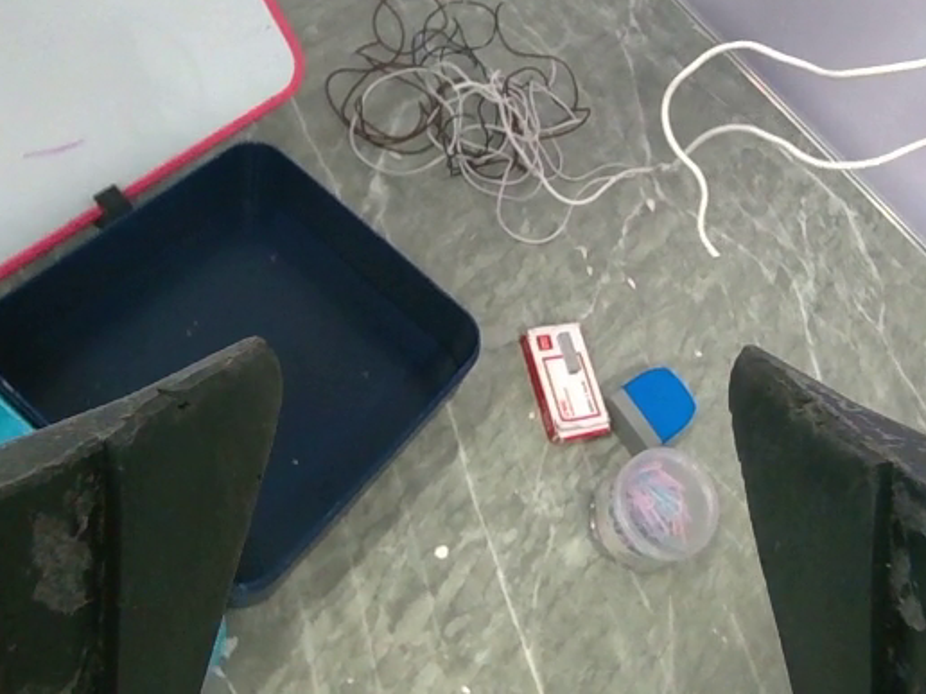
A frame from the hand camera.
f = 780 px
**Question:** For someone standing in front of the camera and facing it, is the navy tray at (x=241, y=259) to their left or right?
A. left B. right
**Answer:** B

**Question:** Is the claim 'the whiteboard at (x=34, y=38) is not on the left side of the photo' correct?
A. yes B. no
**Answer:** B

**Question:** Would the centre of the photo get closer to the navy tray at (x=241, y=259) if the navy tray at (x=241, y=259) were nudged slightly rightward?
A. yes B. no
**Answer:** A

